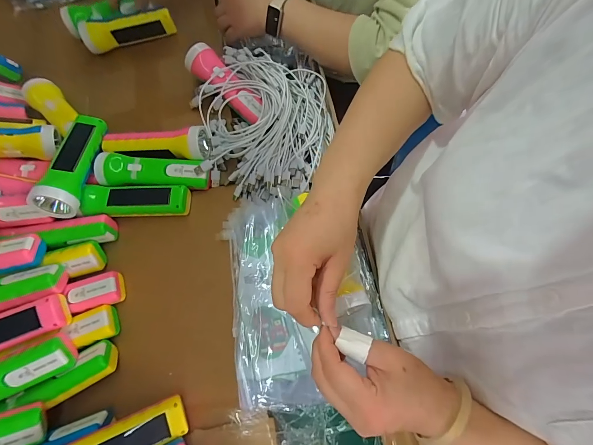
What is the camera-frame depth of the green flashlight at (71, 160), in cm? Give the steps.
Edge pixels: (99, 118), (48, 214)
Physical size parallel to the image plane: about 15.7 cm
Apparent size = sqrt((99 - 48)^2 + (214 - 118)^2) = 109 px
Focal length: about 300 px
Depth = focal length * physical size / apparent size = 300 * 15.7 / 109 = 43.2 cm
